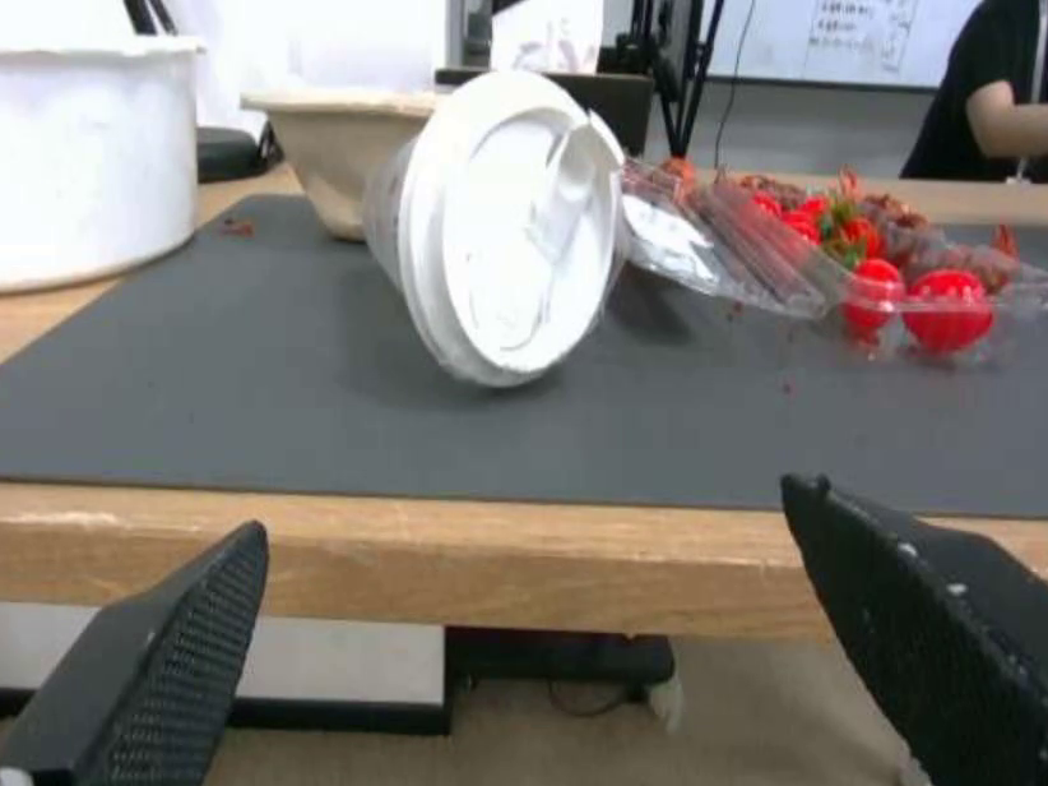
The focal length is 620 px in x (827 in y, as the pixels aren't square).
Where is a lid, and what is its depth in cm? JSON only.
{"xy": [509, 199], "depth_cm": 21.6}
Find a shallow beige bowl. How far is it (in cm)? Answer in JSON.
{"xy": [335, 132], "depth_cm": 37.4}
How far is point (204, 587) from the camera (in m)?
0.10
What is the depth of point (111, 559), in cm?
17.9
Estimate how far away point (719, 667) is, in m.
1.30
